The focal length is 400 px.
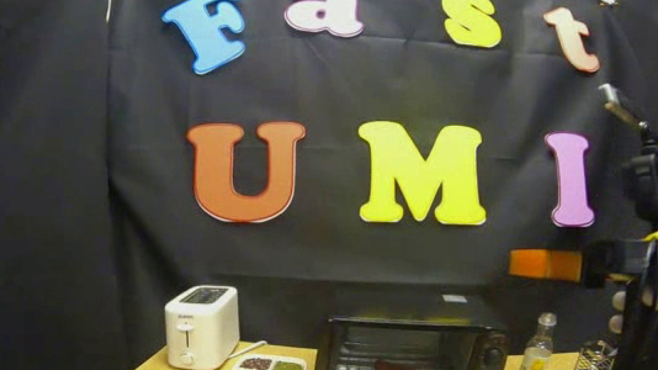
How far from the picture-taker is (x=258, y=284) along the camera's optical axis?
975 mm

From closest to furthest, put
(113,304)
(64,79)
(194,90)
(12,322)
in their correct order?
(12,322), (64,79), (113,304), (194,90)

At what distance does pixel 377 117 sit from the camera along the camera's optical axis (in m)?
1.026

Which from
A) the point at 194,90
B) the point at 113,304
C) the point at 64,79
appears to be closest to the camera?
the point at 64,79

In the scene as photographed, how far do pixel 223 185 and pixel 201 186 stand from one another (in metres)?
0.061

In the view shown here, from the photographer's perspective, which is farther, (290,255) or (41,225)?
(290,255)

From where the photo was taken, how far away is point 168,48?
1.043 m

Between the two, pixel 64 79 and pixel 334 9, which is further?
pixel 334 9

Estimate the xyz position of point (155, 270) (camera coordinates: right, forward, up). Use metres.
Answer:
(-0.483, 1.001, -0.268)

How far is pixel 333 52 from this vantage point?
1.052 metres

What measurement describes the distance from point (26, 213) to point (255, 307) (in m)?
0.641

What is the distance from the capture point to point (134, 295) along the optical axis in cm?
96.8

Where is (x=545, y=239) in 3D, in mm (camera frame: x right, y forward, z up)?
(606, 962, -131)

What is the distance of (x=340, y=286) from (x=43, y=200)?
77.3 centimetres

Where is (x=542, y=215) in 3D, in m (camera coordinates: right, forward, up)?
(0.596, 0.972, -0.059)

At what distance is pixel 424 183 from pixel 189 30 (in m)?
0.812

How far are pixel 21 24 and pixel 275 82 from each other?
69.3 cm

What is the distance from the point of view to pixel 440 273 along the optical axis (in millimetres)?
963

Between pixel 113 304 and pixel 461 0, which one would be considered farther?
pixel 461 0

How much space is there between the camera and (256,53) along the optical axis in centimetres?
106.0

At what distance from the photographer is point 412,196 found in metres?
0.994

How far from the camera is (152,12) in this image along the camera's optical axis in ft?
3.378

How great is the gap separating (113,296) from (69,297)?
0.481ft
